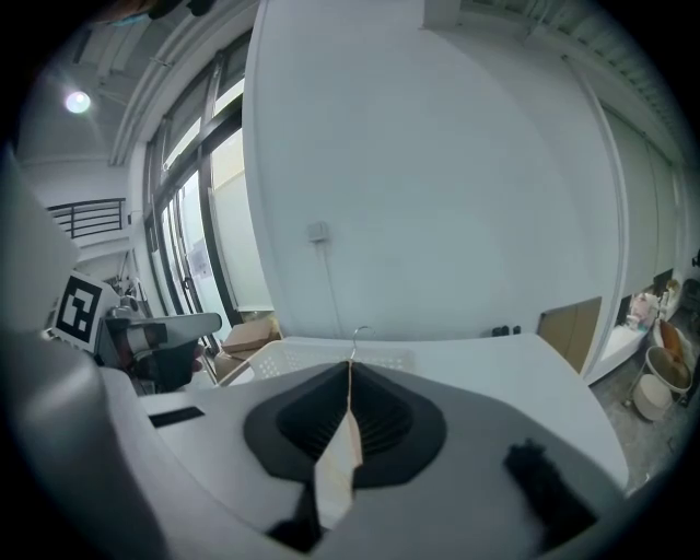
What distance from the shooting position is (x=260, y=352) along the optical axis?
1.126 feet

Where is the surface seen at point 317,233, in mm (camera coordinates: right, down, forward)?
(-157, -216, 715)

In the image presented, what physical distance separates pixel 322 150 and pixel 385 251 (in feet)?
1.803

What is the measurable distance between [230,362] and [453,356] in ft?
3.590

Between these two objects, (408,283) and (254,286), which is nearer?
(408,283)

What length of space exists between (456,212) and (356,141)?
1.703 feet

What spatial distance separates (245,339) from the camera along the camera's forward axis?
78.1 cm

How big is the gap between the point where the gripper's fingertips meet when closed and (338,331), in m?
0.776

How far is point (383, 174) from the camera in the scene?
23.60 inches

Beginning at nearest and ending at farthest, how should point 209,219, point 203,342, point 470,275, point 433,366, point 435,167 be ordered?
point 433,366 → point 435,167 → point 470,275 → point 209,219 → point 203,342

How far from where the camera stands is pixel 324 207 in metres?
0.699

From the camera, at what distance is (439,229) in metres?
0.601

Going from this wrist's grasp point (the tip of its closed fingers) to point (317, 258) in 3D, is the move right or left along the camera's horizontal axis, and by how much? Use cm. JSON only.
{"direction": "left", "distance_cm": 16.0}

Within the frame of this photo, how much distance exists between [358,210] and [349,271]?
0.273 metres

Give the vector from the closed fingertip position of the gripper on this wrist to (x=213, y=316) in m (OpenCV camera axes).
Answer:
(-0.161, -0.010, 0.056)

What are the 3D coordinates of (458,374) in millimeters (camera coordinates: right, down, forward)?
(327, 287, 416)

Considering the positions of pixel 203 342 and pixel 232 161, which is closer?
pixel 232 161

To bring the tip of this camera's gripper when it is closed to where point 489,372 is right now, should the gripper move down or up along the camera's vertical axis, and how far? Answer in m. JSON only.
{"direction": "down", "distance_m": 0.226}

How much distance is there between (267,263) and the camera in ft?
2.738

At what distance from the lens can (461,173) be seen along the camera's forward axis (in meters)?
0.518

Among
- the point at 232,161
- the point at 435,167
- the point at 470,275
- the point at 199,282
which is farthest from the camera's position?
the point at 199,282

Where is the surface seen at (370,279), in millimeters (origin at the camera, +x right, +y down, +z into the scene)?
(79, -9, 731)

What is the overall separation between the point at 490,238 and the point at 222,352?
59.15 inches

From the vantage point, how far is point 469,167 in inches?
19.75

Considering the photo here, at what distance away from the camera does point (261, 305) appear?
1400 mm

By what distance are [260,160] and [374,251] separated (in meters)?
0.796

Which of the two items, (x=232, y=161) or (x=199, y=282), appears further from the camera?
(x=199, y=282)
